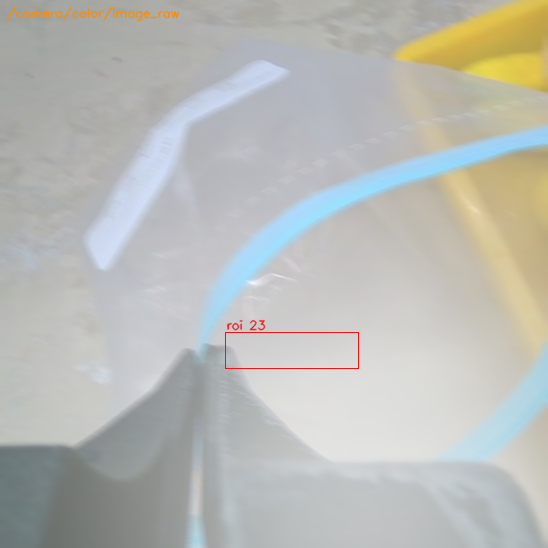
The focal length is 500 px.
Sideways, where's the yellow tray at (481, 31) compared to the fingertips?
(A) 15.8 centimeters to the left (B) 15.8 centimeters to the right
B
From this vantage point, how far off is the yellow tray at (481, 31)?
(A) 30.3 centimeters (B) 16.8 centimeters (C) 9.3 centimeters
A
